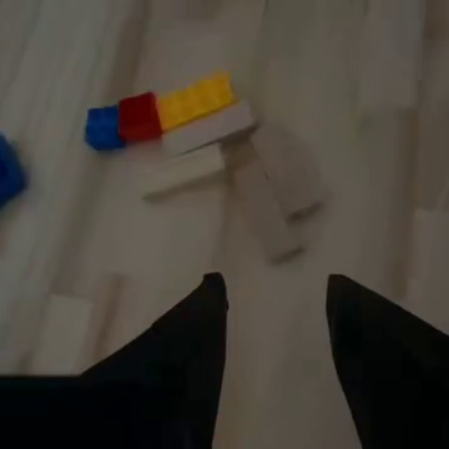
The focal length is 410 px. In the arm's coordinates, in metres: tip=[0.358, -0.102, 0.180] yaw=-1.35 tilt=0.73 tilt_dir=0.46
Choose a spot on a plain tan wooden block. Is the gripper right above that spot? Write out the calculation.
Plain tan wooden block: at (289, 168)
Where the gripper would land: (315, 345)
Error right in the image ~ -0.010 m
Error up in the image ~ 0.124 m
Image right, in the arm's axes = (cos(yaw), sin(yaw)) = (cos(-1.35), sin(-1.35)) = (0.219, -0.976)
Image up, in the arm's axes = (-sin(yaw), cos(yaw)) = (0.976, 0.219)
Move = error right * image right + error up * image up = -0.010 * (0.219, -0.976) + 0.124 * (0.976, 0.219) = (0.119, 0.037) m
Target = tip + move = (0.358, -0.102) + (0.119, 0.037) = (0.477, -0.065) m
Distance to move = sqrt(0.119**2 + 0.037**2) = 0.125 m
Lined up (within 0.02 m)? 0.125 >= 0.02, so no
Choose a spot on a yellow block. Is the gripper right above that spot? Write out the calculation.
Yellow block: at (198, 100)
Where the gripper would land: (315, 345)
Error right in the image ~ -0.081 m
Error up in the image ~ 0.191 m
Image right, in the arm's axes = (cos(yaw), sin(yaw)) = (cos(-1.35), sin(-1.35)) = (0.219, -0.976)
Image up, in the arm's axes = (-sin(yaw), cos(yaw)) = (0.976, 0.219)
Move = error right * image right + error up * image up = -0.081 * (0.219, -0.976) + 0.191 * (0.976, 0.219) = (0.169, 0.121) m
Target = tip + move = (0.358, -0.102) + (0.169, 0.121) = (0.527, 0.019) m
Distance to move = sqrt(0.169**2 + 0.121**2) = 0.208 m
Lined up (within 0.02 m)? 0.208 >= 0.02, so no
